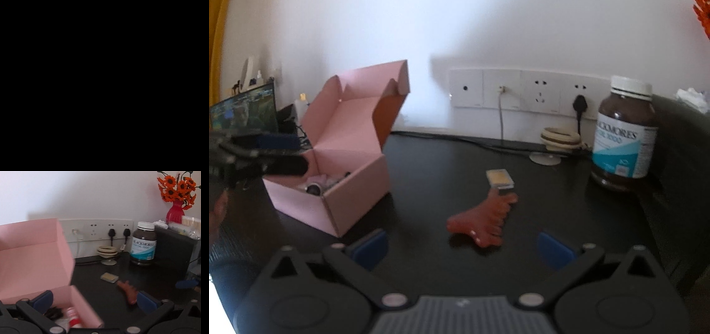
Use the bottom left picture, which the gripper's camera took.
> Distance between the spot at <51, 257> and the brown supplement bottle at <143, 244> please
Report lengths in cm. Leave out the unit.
32.7
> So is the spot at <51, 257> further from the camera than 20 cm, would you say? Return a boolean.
True
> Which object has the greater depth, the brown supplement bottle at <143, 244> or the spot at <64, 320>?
brown supplement bottle at <143, 244>
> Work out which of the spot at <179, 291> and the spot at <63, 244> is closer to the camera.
spot at <63, 244>
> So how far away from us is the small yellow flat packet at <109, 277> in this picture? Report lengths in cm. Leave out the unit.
39.8
